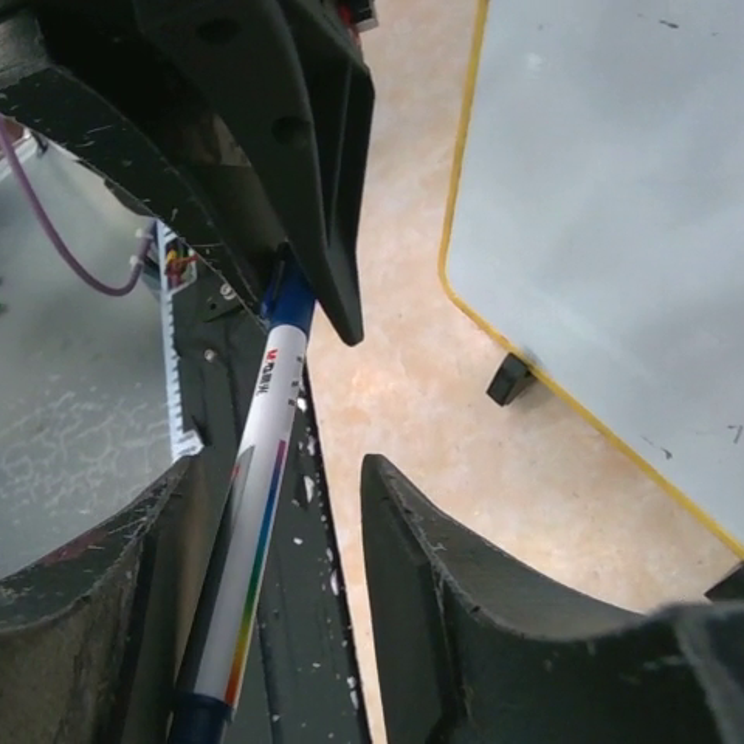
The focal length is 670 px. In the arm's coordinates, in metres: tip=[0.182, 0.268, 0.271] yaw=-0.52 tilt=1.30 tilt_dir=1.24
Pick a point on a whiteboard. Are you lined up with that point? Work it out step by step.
Whiteboard: pixel (704, 244)
Spot straight below the gripper: (283, 468)
Offset right in the picture ≈ 0.094 m
Offset up in the picture ≈ 0.099 m
Picture right, in the arm's axes = (cos(yaw), sin(yaw)) = (cos(-0.52), sin(-0.52)) = (0.868, -0.497)
Picture up, in the arm's axes = (-sin(yaw), cos(yaw)) = (0.497, 0.868)
Move = offset right × picture right + offset up × picture up = 0.094 × (0.868, -0.497) + 0.099 × (0.497, 0.868) = (0.131, 0.039) m
Goal = tip + move = (0.182, 0.268) + (0.131, 0.039) = (0.313, 0.307) m
Distance to move = √(0.131² + 0.039²) = 0.137 m
Lined up (within 0.02 m)? 0.137 ≥ 0.02, so no
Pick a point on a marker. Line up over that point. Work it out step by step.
Marker: pixel (230, 592)
Spot straight below the gripper: (283, 468)
Offset right in the picture ≈ 0.006 m, ignoring height (the point only appears left of the landing spot because of the viewpoint)
Offset up in the picture ≈ -0.028 m
Picture right, in the arm's axes = (cos(yaw), sin(yaw)) = (cos(-0.52), sin(-0.52)) = (0.868, -0.497)
Picture up, in the arm's axes = (-sin(yaw), cos(yaw)) = (0.497, 0.868)
Move = offset right × picture right + offset up × picture up = 0.006 × (0.868, -0.497) + (-0.028) × (0.497, 0.868) = (-0.009, -0.027) m
Goal = tip + move = (0.182, 0.268) + (-0.009, -0.027) = (0.173, 0.241) m
Distance to move = √((-0.009)² + (-0.027)²) = 0.028 m
Already lined up (within 0.02 m)? 0.028 ≥ 0.02, so no
